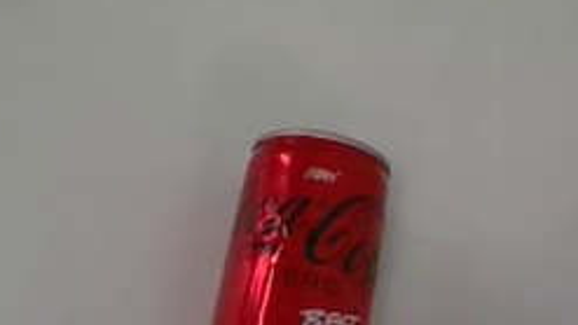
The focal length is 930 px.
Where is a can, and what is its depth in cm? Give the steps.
Location: (298, 295)
Edge pixels: (220, 282), (372, 312)
Size in the image = sqrt((372 - 220)**2 + (312 - 282)**2) = 155 px
Actual size ~ 5.1 cm
Distance = focal length * actual size / size in the image = 930 * 5.1 / 155 = 30.6 cm
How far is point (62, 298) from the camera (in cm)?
32.1
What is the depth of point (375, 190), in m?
0.315
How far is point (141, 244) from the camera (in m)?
0.334
